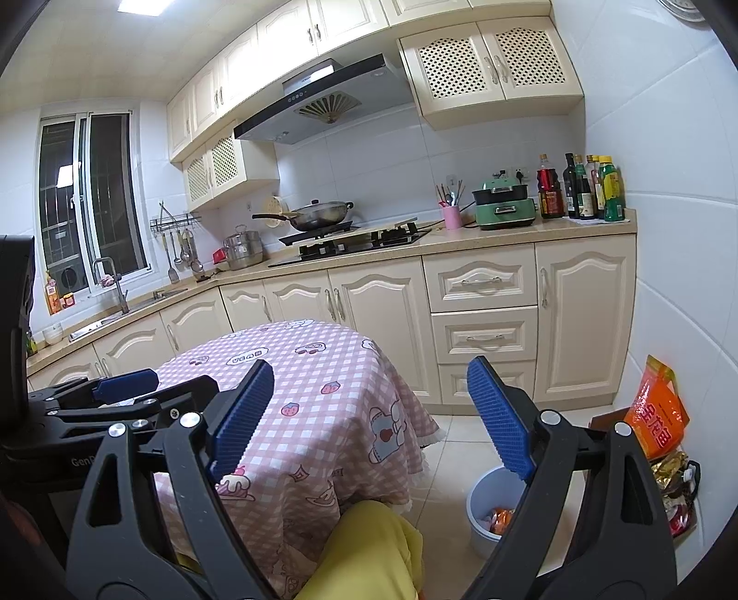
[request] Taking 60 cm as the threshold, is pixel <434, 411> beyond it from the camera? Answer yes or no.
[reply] yes
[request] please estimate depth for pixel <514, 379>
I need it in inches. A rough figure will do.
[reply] 39 in
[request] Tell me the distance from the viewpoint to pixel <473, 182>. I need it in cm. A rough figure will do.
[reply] 134 cm
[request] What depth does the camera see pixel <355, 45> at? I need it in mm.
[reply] 991 mm
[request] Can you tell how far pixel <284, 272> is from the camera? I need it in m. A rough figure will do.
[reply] 1.27 m
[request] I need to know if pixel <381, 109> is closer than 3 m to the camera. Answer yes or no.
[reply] yes
